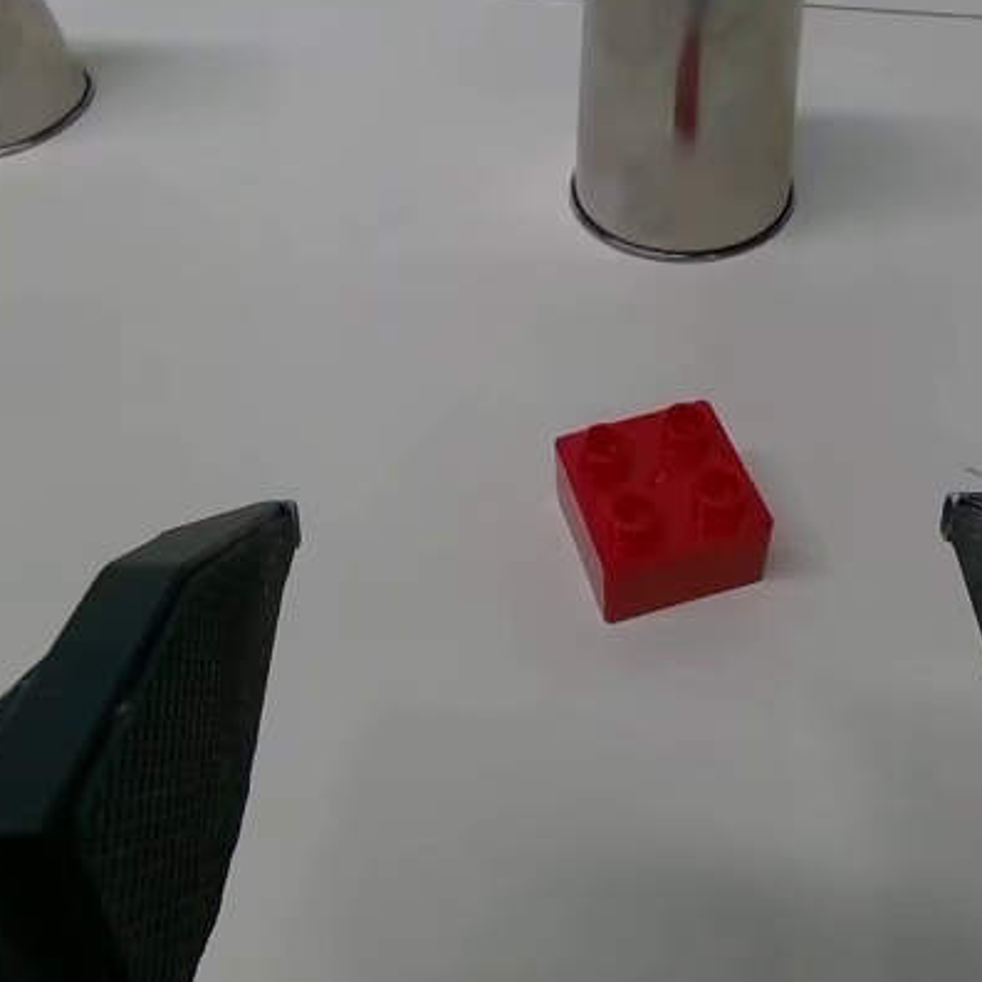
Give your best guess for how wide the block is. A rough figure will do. Approximately 3 centimeters.
